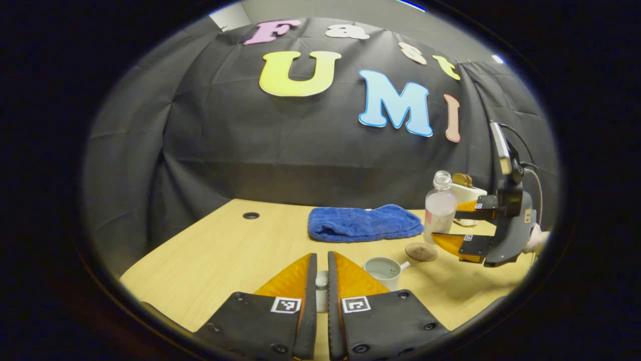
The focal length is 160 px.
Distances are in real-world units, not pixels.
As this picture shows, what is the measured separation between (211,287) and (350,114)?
0.72m

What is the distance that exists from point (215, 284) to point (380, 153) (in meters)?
0.70

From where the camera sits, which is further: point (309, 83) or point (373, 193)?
point (373, 193)

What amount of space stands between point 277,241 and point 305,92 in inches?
23.39

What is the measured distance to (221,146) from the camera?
21.46 inches

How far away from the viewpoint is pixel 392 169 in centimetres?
63.1

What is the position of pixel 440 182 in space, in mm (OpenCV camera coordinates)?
(210, -5, 219)

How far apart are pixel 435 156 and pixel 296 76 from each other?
757mm

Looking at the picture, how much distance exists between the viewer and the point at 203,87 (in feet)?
1.48

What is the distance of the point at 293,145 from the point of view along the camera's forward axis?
58.4 centimetres

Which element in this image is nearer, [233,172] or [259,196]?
[233,172]

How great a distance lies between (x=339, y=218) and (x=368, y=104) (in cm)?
51.9

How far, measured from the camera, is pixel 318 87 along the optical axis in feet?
1.73

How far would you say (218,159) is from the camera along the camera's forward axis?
55.9 centimetres

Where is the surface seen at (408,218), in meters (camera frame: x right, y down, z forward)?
(0.301, 0.129, 0.470)

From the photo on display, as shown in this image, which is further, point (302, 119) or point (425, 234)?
point (302, 119)

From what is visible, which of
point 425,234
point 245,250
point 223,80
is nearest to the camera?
point 425,234

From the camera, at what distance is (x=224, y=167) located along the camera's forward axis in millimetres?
577

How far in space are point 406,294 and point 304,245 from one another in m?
0.34

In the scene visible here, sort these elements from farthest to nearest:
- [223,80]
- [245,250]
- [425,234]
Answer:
1. [223,80]
2. [245,250]
3. [425,234]

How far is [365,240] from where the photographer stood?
1.314 feet

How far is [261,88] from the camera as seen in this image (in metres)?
0.51

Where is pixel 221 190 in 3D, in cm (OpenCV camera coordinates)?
(-44.2, 2.9, 62.2)
